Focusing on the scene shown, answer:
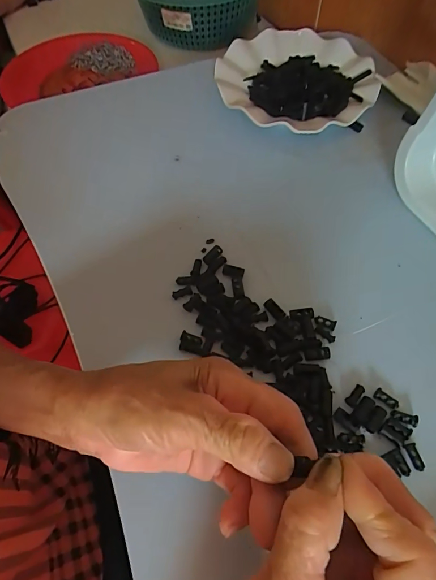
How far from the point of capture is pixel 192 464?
20.6cm

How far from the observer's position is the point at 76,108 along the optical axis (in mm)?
442

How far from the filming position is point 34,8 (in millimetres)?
751

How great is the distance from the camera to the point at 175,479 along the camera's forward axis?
0.785 feet

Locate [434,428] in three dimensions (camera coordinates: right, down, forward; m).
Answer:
(0.146, 0.093, 0.250)

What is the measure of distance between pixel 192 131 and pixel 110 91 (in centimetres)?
11.6

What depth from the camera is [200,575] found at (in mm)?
224

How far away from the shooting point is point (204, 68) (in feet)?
1.455

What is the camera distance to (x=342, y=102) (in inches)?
15.79

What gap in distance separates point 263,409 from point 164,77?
16.18 inches

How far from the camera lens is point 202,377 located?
19.5cm

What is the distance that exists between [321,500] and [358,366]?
152mm

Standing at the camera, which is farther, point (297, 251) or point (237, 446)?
point (297, 251)

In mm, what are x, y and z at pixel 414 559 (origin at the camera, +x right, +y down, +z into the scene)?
(70, 96, 132)

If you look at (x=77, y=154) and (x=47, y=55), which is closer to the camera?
(x=77, y=154)

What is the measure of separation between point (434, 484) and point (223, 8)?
1.995 ft

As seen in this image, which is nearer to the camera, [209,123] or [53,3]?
[209,123]

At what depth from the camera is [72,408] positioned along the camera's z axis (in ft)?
0.631

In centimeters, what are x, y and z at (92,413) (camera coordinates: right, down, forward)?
(-6.3, 6.2, 18.5)

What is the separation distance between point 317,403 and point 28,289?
1.638ft

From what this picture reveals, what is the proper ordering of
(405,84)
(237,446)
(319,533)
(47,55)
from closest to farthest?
1. (319,533)
2. (237,446)
3. (405,84)
4. (47,55)

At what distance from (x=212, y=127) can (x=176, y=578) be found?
0.395m

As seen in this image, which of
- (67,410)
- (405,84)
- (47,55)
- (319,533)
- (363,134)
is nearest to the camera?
(319,533)
